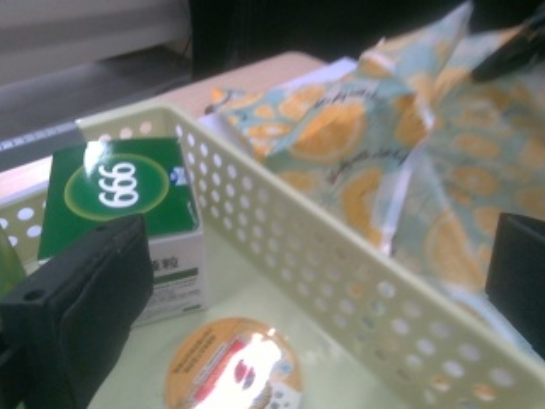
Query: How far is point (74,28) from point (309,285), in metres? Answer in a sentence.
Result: A straight line from point (74,28) to point (309,285) would be 1.543 m long.
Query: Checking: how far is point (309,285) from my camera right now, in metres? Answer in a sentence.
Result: The z-distance from the camera to point (309,285) is 0.229 m.
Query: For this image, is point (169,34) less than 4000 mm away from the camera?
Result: yes
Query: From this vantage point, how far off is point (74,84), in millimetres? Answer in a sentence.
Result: The z-distance from the camera to point (74,84) is 1766 mm.
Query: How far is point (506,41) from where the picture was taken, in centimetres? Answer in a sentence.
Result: Point (506,41) lies at roughly 26.3 cm from the camera.
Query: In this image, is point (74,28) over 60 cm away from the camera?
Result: yes
